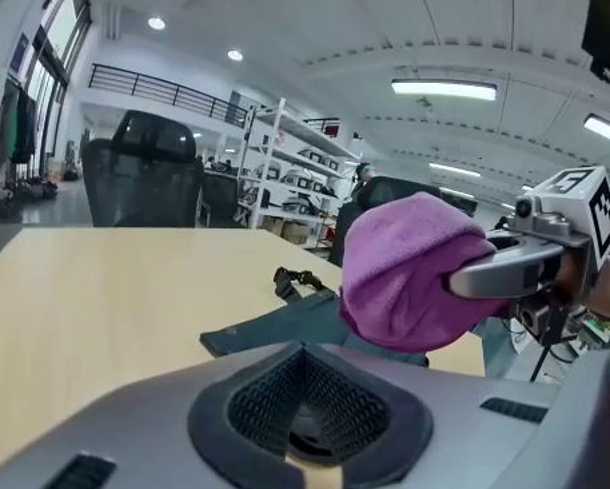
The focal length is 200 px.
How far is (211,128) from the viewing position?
5034 millimetres

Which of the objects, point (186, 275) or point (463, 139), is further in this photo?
point (463, 139)

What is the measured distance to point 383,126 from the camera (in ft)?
12.65

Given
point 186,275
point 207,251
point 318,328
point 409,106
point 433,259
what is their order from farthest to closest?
point 409,106, point 207,251, point 186,275, point 318,328, point 433,259

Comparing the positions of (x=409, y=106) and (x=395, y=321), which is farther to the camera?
(x=409, y=106)

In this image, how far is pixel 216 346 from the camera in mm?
251

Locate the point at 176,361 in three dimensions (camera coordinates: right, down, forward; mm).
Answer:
(-171, 157, 220)

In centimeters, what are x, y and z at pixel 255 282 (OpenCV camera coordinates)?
(-12.4, 9.6, 49.2)

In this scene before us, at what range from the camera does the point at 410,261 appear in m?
0.13

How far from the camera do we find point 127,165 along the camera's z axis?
22.86 inches

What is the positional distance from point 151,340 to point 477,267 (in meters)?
0.39

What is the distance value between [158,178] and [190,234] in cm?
28.7

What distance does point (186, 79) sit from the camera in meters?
3.89

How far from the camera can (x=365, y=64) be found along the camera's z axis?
1994 mm

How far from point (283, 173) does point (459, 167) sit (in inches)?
181.84

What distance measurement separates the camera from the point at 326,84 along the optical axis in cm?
289.2

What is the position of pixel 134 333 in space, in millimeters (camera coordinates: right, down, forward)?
(-256, 133, 232)

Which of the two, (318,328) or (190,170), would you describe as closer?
(318,328)

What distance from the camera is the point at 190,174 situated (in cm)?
81.5

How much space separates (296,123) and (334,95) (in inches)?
62.04

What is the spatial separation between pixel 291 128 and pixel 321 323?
2913 millimetres

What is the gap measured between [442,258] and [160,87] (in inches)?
270.79

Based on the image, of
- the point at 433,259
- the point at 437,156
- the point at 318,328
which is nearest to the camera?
the point at 433,259
